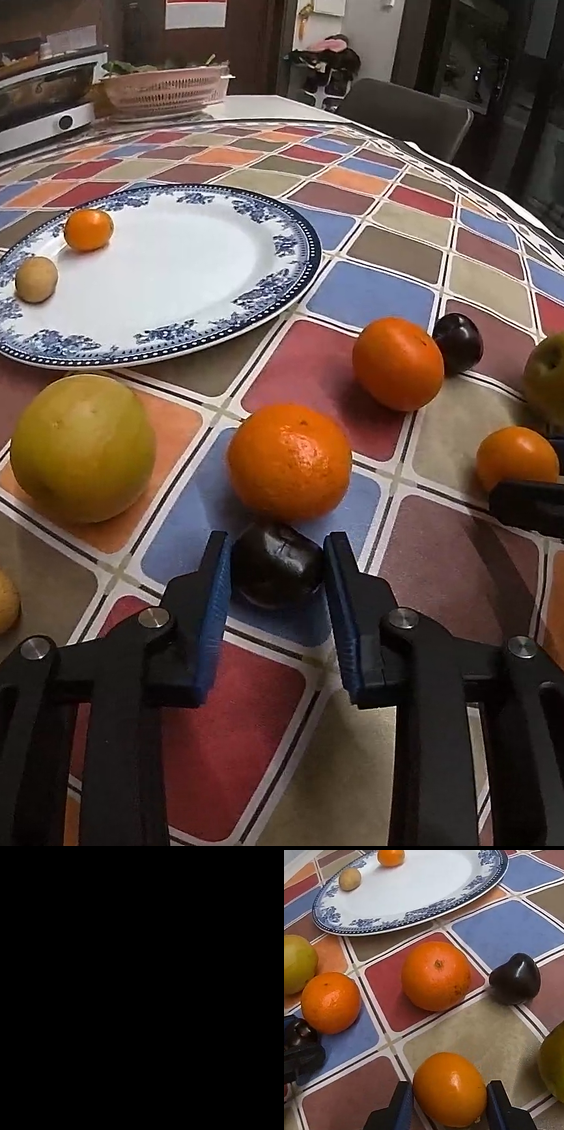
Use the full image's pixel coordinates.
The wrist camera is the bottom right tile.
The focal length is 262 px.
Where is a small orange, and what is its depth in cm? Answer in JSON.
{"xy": [450, 1090], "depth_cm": 10.7}
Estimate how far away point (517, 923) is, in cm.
19.2
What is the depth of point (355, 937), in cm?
21.7
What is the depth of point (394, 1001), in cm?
17.1
